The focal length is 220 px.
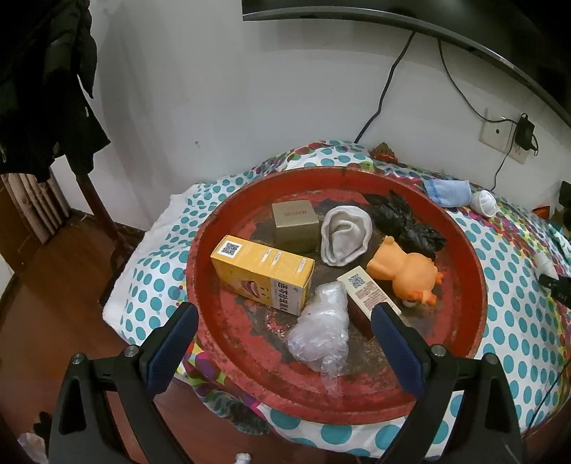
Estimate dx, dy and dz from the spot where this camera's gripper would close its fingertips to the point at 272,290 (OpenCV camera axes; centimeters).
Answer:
(-0.9, 0.5, 4.8)

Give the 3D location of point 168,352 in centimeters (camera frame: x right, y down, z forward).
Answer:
(-4.6, 4.4, 7.1)

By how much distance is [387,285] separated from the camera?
8.28 inches

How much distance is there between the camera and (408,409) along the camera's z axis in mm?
98

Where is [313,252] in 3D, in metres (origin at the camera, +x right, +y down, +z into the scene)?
(0.033, 0.012, 0.250)

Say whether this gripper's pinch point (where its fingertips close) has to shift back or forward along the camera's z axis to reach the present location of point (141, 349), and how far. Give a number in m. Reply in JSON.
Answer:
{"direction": "back", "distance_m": 0.067}

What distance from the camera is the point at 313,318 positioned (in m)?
0.156

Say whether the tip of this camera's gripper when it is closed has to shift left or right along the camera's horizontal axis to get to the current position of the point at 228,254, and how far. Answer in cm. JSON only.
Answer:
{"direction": "left", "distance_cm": 4.8}

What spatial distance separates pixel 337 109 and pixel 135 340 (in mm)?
616

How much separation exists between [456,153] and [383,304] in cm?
48.9

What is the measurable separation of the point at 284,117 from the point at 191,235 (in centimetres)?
35.4

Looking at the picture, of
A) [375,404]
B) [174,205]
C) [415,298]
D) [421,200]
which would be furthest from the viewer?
[174,205]

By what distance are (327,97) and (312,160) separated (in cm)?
16.8

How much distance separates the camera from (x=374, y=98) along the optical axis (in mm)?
359

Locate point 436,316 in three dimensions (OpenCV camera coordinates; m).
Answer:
(0.160, 0.078, 0.181)

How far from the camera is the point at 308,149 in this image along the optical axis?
41.4 centimetres

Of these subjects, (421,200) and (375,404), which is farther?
(421,200)

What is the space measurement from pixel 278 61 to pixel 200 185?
0.445m

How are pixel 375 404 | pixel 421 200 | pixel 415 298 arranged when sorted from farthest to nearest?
pixel 421 200 > pixel 415 298 > pixel 375 404

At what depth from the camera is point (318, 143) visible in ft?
1.386

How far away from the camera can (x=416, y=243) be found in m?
0.217

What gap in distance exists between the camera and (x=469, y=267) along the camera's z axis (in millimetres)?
188

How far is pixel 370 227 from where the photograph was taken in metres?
0.214

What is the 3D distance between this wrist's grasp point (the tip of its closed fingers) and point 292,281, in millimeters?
35

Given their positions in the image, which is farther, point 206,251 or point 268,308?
point 206,251

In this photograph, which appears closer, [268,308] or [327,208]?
[268,308]

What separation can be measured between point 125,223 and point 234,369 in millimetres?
1382
